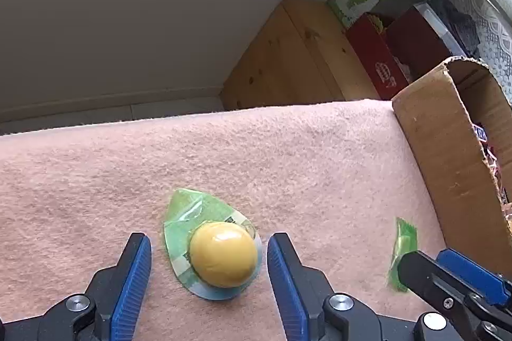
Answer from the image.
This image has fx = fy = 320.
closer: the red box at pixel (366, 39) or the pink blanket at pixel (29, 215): pink blanket
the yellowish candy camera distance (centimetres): 12.4
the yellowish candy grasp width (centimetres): 2.8
